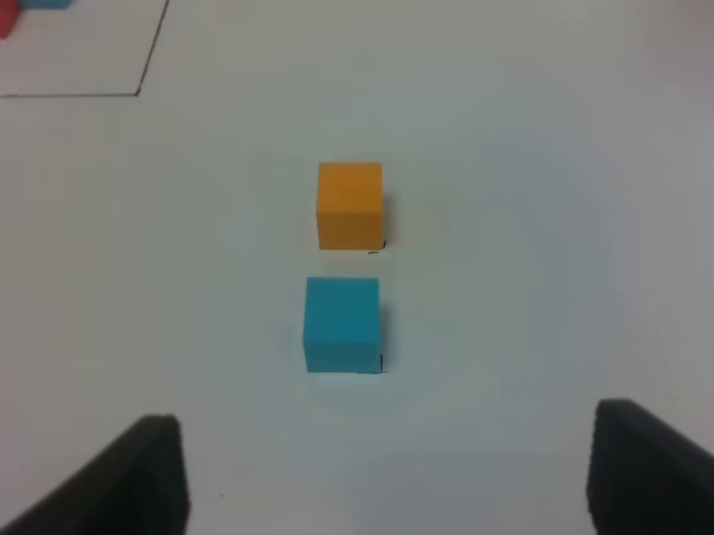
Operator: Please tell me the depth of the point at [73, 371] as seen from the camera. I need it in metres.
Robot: 0.397 m
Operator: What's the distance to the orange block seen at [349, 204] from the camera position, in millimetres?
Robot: 414 mm
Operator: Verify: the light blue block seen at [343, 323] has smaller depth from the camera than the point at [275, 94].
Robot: yep
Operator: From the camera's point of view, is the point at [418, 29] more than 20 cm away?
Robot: yep
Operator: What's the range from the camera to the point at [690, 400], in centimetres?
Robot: 38.4 cm
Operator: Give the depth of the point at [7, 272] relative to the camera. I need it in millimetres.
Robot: 436 mm
